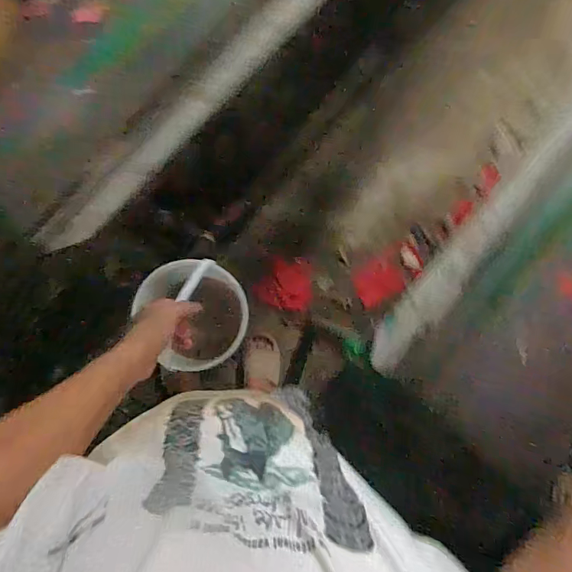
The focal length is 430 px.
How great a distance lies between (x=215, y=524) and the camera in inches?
11.63

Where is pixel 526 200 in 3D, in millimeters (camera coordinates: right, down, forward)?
(390, -138, 699)

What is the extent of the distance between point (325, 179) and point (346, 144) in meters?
0.164

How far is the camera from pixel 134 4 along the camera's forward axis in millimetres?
578

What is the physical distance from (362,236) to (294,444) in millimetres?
1485

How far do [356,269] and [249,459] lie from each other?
151.0 cm

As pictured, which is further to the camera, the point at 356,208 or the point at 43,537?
the point at 356,208

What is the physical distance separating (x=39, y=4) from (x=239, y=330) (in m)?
0.554

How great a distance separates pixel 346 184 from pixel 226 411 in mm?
1430

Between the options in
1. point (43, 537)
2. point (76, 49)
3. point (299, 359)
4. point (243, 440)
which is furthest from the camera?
point (299, 359)

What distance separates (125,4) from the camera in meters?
0.576

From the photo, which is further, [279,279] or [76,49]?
[279,279]

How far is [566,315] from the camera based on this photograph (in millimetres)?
682

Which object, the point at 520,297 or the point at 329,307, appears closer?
the point at 520,297

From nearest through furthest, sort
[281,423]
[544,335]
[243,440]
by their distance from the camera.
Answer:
[243,440], [281,423], [544,335]

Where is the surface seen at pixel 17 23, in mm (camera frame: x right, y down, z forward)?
(-328, -321, 526)

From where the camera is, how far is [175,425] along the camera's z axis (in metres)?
0.434

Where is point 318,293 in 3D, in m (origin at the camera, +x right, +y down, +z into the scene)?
(0.124, 0.028, 1.649)

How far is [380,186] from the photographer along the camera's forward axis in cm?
180.3

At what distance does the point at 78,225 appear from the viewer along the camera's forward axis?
1.809 feet

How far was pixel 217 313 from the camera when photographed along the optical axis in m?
0.799

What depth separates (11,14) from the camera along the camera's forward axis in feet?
1.723

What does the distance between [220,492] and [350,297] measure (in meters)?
1.359
